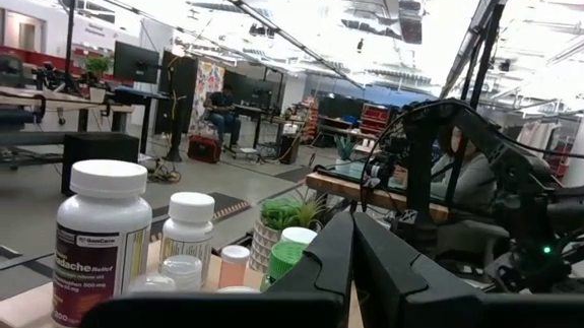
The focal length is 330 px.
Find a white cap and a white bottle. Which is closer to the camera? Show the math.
White cap: pixel (109, 179), depth ~ 23.9 cm
White bottle: pixel (188, 224), depth ~ 32.5 cm
Comparison: 23.9 < 32.5
Answer: white cap
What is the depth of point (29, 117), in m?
2.908
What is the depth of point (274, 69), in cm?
569.1
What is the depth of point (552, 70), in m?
4.788
